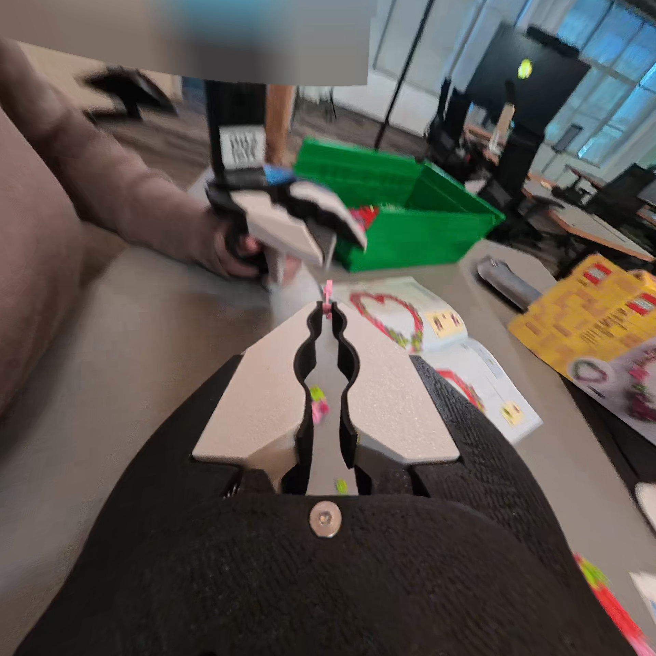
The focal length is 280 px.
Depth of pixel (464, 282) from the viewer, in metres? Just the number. 0.481
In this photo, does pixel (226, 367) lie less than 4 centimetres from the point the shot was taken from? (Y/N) N
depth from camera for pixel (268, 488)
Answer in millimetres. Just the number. 58
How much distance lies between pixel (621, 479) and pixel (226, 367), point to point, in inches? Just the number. 16.8
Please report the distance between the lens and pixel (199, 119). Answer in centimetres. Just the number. 290.8
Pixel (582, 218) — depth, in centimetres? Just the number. 203.6
